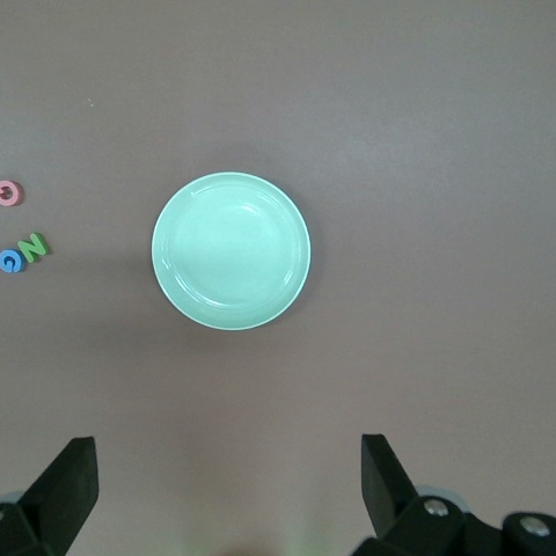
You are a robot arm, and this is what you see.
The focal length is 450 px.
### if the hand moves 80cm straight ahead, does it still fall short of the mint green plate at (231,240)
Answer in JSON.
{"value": false}

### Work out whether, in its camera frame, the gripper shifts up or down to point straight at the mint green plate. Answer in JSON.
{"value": "up"}

